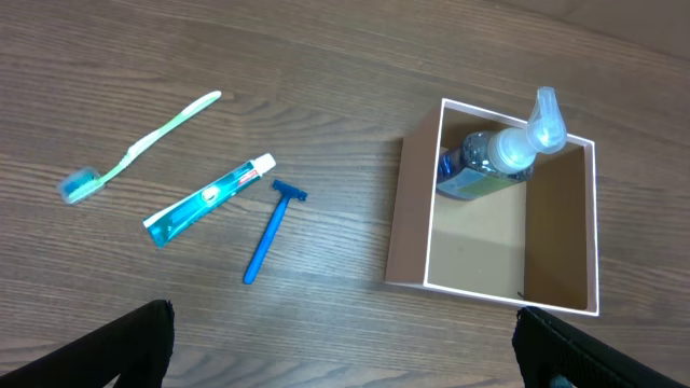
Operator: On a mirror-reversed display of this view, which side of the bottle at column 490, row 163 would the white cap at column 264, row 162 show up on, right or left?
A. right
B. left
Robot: A
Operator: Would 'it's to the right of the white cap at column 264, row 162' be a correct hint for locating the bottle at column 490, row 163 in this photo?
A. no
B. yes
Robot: B
